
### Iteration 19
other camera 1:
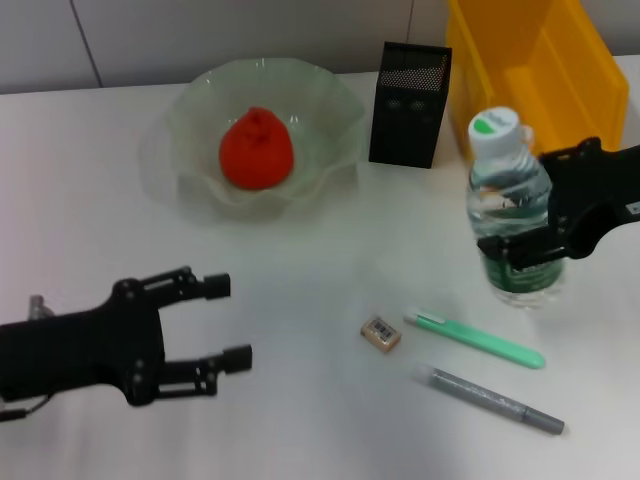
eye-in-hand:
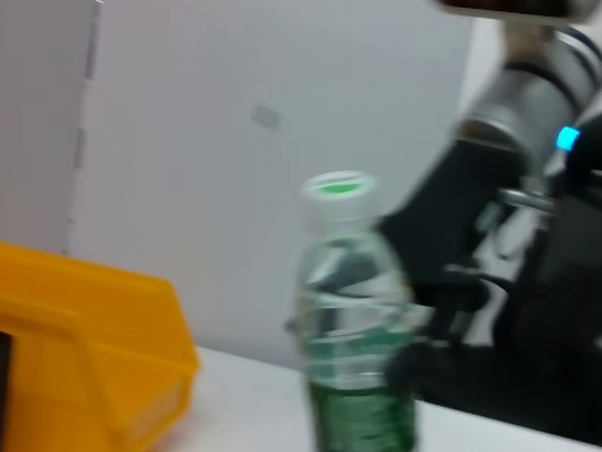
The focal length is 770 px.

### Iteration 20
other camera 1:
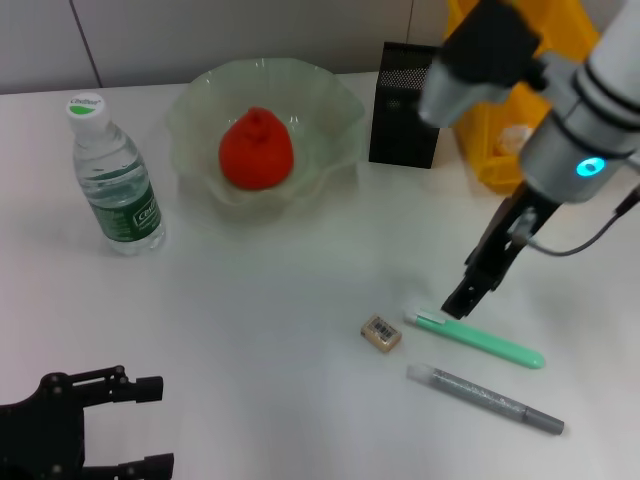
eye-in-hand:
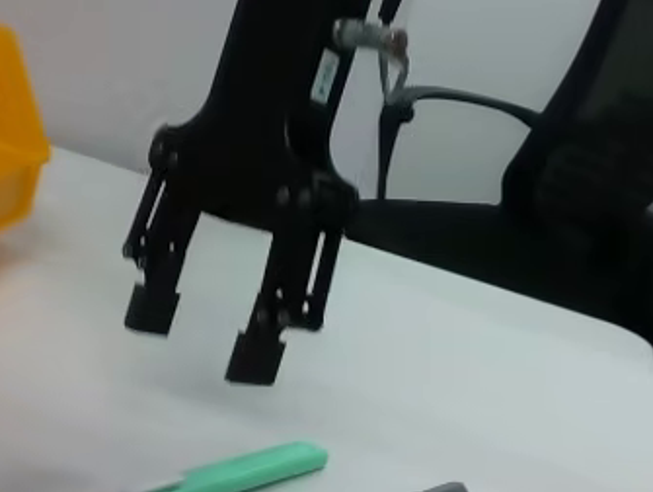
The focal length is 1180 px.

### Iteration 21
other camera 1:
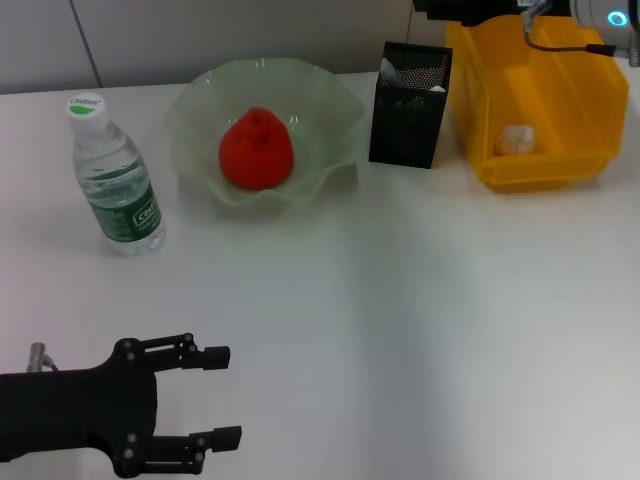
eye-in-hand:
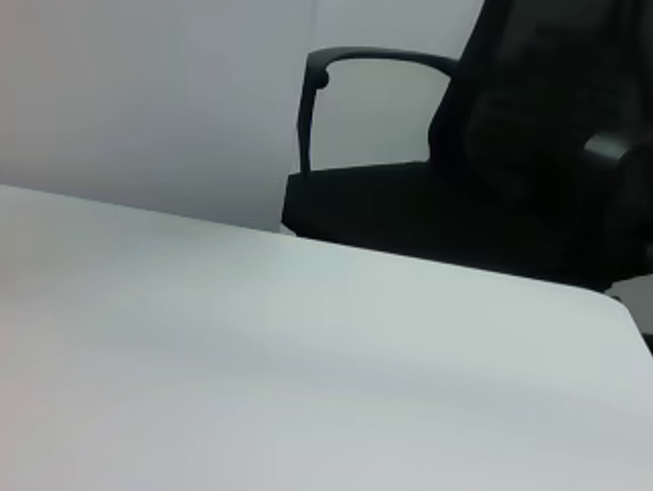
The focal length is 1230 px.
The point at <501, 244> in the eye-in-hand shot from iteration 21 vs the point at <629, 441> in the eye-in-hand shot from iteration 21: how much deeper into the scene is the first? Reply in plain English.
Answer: 53.7 in farther.
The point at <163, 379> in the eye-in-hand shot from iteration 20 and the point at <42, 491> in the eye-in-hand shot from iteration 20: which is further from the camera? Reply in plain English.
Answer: The point at <163, 379> in the eye-in-hand shot from iteration 20 is deeper.
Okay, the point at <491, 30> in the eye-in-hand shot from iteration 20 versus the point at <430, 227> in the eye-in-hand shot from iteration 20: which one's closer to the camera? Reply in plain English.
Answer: Pretty sure it's the point at <430, 227> in the eye-in-hand shot from iteration 20.
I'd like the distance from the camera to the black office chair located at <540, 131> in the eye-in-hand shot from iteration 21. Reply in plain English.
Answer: Somewhere near 88.3 in.
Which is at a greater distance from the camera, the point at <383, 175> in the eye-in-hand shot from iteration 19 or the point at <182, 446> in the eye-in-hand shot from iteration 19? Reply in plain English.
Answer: That's the point at <383, 175> in the eye-in-hand shot from iteration 19.
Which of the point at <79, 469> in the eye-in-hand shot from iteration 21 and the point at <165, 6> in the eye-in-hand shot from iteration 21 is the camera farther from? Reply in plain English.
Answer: The point at <165, 6> in the eye-in-hand shot from iteration 21 is deeper.
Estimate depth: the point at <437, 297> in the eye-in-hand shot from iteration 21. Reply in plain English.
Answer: Somewhere near 29.3 in.
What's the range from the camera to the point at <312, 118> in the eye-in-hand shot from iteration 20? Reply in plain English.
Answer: I'd say 17.7 in.
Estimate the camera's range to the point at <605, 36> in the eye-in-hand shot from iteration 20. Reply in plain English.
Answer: 92.8 in, roughly.
